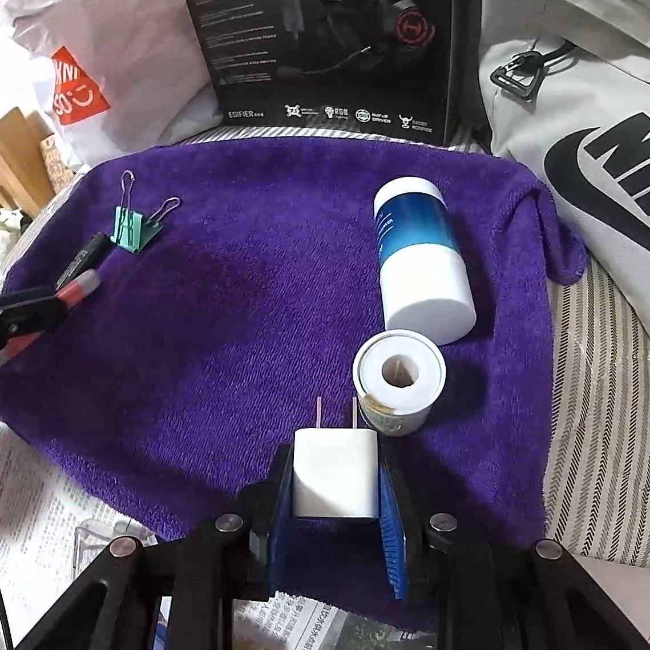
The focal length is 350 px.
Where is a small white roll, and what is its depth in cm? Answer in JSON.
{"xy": [400, 368], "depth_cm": 11.4}
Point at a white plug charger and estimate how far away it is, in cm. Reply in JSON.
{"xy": [336, 469], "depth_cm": 10.3}
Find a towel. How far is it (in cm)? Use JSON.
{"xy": [165, 394], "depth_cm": 14.8}
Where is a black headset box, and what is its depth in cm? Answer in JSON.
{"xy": [317, 65], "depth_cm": 19.0}
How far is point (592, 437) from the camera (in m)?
0.123
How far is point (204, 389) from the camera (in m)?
0.147
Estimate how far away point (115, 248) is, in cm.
20.2
